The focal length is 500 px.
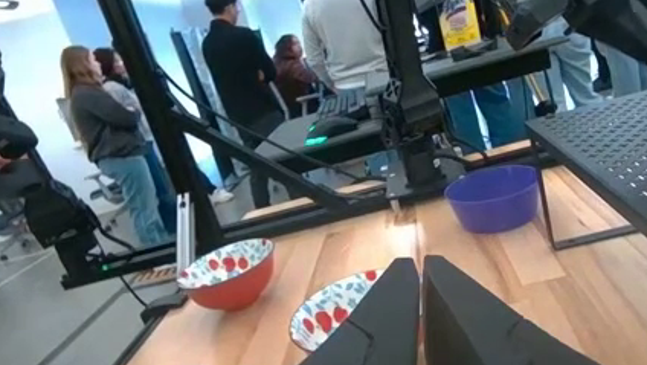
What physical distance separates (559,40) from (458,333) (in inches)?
45.14

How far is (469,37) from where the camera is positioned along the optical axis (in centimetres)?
144.4

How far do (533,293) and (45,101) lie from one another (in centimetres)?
442.7

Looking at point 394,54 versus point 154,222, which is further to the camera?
point 154,222

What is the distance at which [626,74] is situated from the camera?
3.091 meters

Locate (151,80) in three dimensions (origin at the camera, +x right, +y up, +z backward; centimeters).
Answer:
(-24.9, 14.9, -76.0)

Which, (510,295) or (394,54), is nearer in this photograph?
(510,295)

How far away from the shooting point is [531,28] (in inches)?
13.64

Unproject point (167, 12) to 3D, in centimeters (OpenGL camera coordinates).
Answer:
(-132.8, 145.2, -444.3)

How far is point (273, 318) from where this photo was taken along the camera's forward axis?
21.49 inches

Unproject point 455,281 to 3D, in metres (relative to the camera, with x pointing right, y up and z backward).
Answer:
(0.024, -0.018, -0.088)

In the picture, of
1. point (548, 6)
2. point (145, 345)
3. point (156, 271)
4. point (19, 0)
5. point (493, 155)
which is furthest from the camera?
point (19, 0)

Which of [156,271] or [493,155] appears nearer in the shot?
[493,155]

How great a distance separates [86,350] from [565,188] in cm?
267.0

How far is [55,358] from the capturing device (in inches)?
105.68

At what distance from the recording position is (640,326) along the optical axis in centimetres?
34.6

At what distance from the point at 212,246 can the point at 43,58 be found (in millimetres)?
3977

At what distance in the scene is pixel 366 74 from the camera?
2.355 m

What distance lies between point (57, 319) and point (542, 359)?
12.027 ft

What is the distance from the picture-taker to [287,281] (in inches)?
24.64

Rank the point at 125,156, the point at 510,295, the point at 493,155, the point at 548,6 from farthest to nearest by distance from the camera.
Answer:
the point at 125,156 → the point at 493,155 → the point at 510,295 → the point at 548,6

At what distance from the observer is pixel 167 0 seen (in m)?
4.441

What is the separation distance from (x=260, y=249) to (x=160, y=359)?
0.166m
